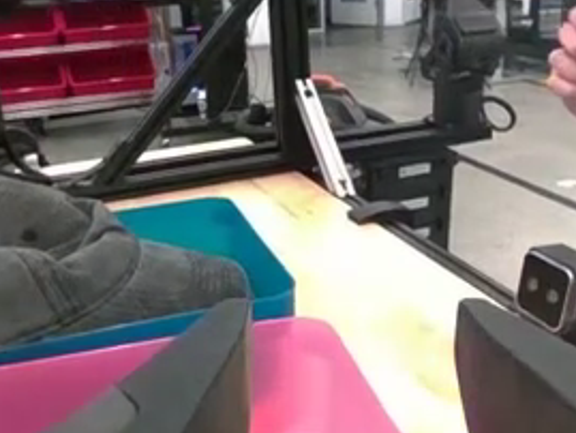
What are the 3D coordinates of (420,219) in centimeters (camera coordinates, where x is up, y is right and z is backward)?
(-0.4, 17.6, -91.9)

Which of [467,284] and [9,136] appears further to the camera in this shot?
[9,136]

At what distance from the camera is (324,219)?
27.07 inches

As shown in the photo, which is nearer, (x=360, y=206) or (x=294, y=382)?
(x=294, y=382)

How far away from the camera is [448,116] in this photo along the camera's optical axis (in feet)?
3.058

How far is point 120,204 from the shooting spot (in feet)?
2.488

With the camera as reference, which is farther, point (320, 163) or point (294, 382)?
point (320, 163)

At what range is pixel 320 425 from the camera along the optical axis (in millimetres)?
368

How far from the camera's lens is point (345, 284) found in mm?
556

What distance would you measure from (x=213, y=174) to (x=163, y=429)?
752 mm

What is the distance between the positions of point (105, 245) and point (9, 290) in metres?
0.068

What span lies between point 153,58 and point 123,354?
3751 millimetres

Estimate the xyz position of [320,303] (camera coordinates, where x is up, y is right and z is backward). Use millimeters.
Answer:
(-66, 24, -526)

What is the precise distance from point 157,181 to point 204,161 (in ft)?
0.260

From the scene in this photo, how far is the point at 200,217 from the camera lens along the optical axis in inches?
21.42

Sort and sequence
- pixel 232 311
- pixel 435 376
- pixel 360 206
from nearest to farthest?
pixel 232 311 < pixel 435 376 < pixel 360 206

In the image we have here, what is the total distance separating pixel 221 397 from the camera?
3.20 inches

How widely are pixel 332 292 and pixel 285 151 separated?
32.7 centimetres

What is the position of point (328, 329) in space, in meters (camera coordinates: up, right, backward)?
(-0.057, 0.021, -0.352)

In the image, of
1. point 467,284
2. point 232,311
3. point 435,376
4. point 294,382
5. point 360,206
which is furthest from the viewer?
point 360,206

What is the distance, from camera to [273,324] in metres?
0.358

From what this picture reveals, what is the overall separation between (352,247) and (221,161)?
27.6cm

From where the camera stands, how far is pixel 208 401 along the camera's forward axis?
75mm
